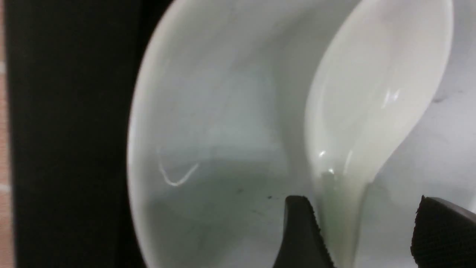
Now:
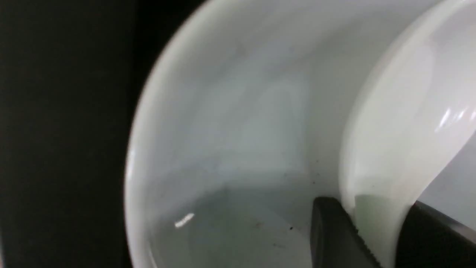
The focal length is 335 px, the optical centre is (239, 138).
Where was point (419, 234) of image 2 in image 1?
on the gripper
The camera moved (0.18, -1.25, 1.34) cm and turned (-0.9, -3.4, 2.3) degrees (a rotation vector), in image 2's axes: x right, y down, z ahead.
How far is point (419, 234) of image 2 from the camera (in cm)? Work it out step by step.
Same point in image 1: it moves with the camera, so can't triangulate
Depth by eye ≈ 9.7 cm
